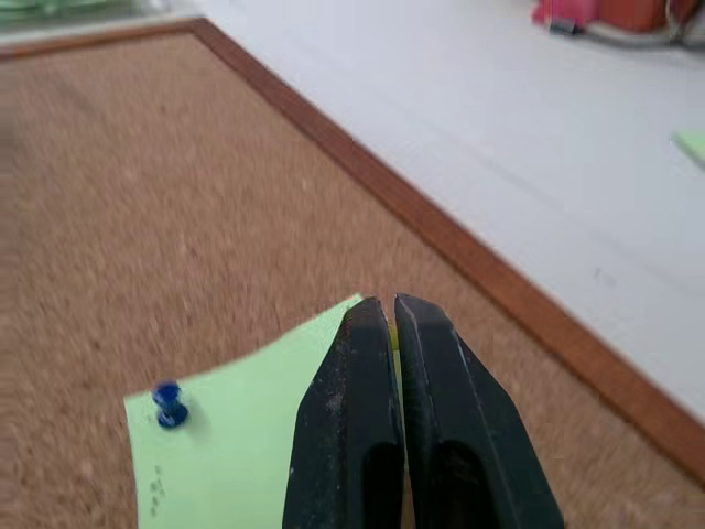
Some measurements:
relative depth the spot at (143, 106) wrt the spot at (154, 230):
6.0 cm
the spot at (143, 106) → the spot at (606, 301) length:
23.3 cm
farther target (the spot at (606, 301), the spot at (566, 456)):
the spot at (606, 301)
the spot at (36, 337) camera depth:
12.7 cm
distance from camera to the spot at (215, 429):
11.3 cm
the spot at (579, 271) distance to camera:
18.0 cm
